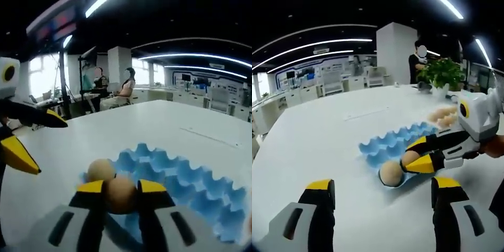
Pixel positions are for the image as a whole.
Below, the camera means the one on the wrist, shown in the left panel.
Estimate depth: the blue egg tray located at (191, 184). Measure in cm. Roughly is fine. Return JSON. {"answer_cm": 11}
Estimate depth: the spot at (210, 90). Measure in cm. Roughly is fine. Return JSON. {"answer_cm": 171}
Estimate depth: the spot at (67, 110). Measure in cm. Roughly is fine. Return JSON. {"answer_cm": 69}
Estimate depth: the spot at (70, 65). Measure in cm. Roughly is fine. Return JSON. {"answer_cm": 364}
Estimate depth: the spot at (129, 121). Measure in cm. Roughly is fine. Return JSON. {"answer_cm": 46}
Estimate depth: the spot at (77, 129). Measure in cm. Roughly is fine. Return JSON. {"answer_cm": 40}
